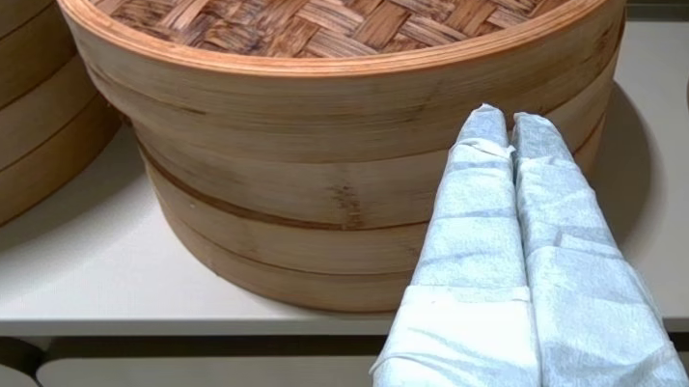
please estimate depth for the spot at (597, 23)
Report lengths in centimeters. ~22.9 centimeters.
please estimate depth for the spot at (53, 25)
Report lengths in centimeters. ~34.6 centimeters.
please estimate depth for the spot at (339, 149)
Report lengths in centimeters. ~23.2 centimeters.
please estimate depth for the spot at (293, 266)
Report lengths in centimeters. ~29.3 centimeters.
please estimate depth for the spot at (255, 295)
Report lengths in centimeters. ~32.0 centimeters.
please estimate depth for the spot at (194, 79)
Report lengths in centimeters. ~22.4 centimeters.
